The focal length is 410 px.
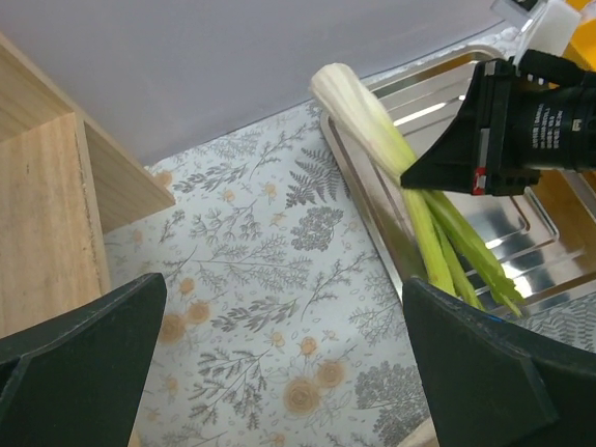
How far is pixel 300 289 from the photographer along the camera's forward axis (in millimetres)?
490

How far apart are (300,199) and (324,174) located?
47 mm

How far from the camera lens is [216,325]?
1.611 feet

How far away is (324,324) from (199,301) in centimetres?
16.0

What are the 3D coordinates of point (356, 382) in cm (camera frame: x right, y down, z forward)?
(6.4, 17.5, 44.3)

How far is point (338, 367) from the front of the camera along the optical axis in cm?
45.2

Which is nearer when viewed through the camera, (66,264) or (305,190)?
(66,264)

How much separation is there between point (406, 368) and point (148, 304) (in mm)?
376

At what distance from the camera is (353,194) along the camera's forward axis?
0.516m

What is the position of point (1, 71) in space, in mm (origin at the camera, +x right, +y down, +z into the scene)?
(-226, -116, 304)

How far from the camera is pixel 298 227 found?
51.9 cm

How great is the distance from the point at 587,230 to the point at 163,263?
51.1cm

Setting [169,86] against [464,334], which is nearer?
[464,334]

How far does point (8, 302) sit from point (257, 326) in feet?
0.850

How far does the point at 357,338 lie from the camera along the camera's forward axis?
0.460 metres

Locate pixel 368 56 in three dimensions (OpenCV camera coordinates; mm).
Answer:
(98, -232, 573)

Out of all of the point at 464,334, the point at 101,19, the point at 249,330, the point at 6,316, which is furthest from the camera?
the point at 249,330

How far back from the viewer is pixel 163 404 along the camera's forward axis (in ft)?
1.530

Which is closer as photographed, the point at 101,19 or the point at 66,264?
the point at 66,264

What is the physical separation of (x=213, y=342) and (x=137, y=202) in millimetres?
205

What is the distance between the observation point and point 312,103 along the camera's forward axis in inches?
23.06

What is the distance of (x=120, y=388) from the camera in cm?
10.9

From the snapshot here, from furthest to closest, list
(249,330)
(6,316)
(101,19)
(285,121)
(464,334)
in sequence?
(285,121) > (249,330) > (101,19) > (6,316) > (464,334)
